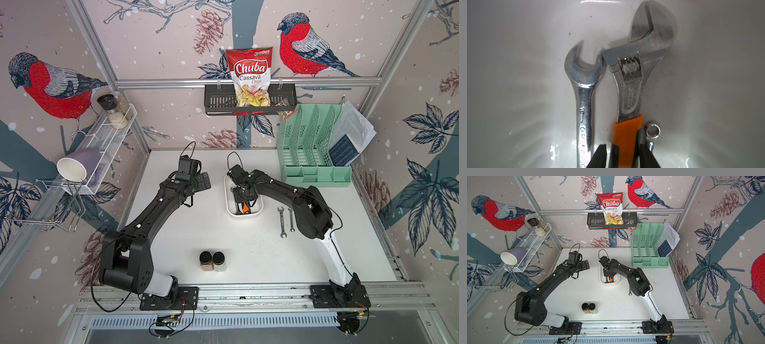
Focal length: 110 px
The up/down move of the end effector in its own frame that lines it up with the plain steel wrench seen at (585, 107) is 1 in up.
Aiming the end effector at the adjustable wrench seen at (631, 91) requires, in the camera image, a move up.
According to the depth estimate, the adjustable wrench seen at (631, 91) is 4 in from the camera.
